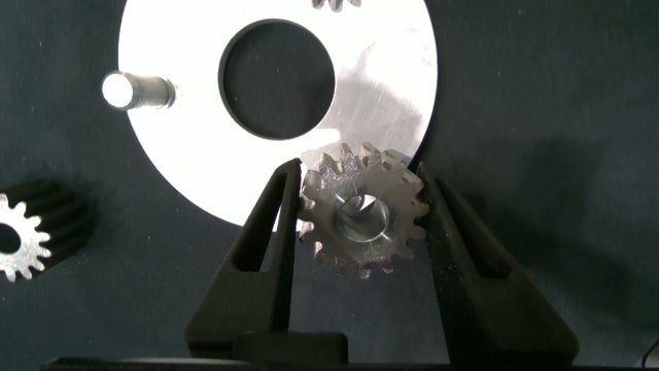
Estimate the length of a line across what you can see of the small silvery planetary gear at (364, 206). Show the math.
Real size ~ 3.9 cm
Edges: (356, 265), (373, 148)
Apparent size = sqrt((373 - 356)**2 + (265 - 148)**2) = 118 px
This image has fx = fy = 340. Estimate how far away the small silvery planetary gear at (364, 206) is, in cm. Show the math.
Distance = focal length * real size / apparent size = 340 * 3.9 / 118 = 11.2 cm
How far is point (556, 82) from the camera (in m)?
0.147
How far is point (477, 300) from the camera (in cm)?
7.1
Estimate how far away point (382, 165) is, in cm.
10.6
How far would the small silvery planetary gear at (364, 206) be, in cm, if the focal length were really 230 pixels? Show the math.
Distance = focal length * real size / apparent size = 230 * 3.9 / 118 = 7.6 cm
